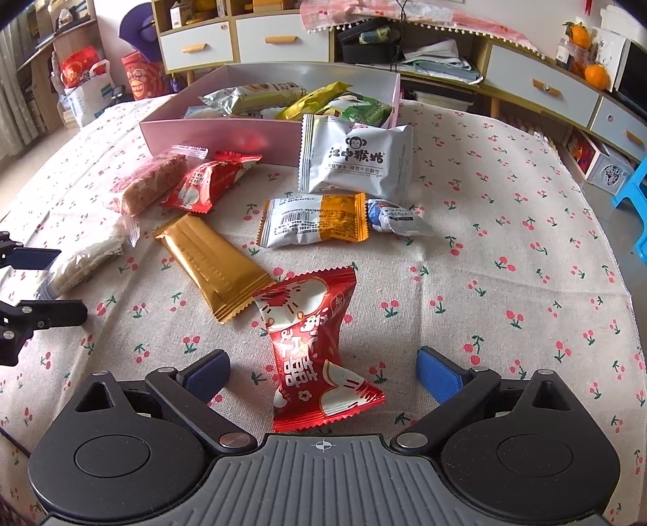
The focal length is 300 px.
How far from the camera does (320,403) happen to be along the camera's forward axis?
0.113 metres

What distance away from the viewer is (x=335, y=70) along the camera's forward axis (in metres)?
0.334

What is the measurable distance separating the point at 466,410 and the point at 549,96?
47.96 inches

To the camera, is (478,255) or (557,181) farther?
(557,181)

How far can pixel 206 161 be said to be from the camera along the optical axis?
10.00 inches

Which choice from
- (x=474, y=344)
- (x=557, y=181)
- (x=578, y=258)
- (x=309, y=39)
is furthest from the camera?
(x=309, y=39)

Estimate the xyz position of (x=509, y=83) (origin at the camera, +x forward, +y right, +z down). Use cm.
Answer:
(74.3, 64.8, -68.6)

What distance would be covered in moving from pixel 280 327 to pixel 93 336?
5.26 inches

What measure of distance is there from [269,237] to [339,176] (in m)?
0.070

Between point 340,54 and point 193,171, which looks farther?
point 340,54

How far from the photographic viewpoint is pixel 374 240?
203mm

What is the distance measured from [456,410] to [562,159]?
143.1 cm

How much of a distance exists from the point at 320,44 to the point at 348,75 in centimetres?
75.6

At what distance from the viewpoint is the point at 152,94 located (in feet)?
3.799

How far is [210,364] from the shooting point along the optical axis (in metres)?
0.112

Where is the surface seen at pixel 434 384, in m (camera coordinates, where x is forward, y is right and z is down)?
(0.114, 0.045, 0.044)

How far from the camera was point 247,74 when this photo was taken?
1.169 ft

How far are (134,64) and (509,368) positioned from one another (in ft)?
5.765

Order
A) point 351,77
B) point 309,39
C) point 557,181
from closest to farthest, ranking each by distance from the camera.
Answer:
point 557,181 < point 351,77 < point 309,39

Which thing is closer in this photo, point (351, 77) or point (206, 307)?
point (206, 307)

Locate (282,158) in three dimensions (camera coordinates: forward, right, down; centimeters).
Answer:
(25.2, -3.8, -10.7)

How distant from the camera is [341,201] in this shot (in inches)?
8.37

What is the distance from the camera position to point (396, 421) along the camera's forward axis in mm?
135
